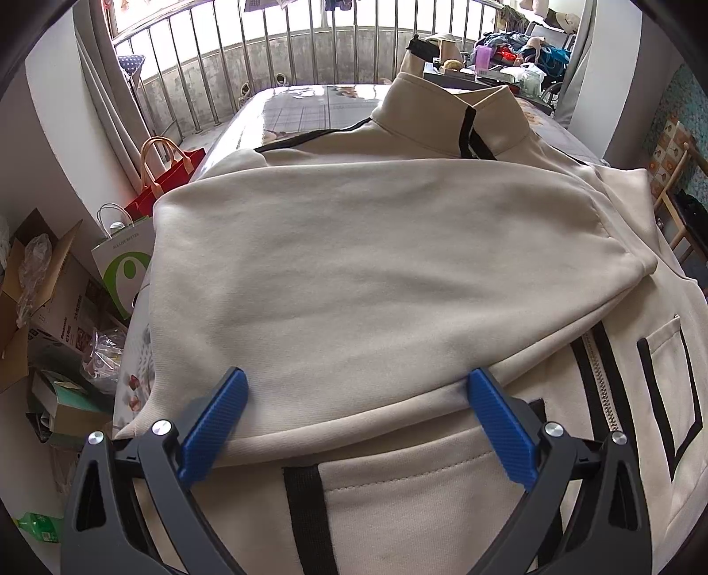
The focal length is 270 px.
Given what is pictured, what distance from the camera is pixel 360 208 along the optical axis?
15.5 cm

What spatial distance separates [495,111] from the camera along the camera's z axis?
200 millimetres

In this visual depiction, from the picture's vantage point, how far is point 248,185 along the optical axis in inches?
6.33

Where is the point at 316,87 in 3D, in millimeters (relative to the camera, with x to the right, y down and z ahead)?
(-66, -366, 369)

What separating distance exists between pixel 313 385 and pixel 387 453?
4.1 cm

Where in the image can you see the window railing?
(264, 67)

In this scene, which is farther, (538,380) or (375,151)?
(375,151)

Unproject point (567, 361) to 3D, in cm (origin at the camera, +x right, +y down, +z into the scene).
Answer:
(11.7, 3.5, 11.2)

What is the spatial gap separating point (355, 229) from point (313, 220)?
0.024 m

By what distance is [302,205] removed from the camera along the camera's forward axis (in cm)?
15.4

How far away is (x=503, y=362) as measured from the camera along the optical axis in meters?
0.108

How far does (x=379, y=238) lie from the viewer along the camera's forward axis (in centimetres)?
14.5

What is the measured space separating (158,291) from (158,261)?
0.069 feet

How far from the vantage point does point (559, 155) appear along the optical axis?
0.777 feet

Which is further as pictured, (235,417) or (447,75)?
(447,75)

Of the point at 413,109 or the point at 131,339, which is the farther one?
the point at 413,109

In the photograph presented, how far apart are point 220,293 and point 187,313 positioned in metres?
0.020

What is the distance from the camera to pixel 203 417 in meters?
0.075
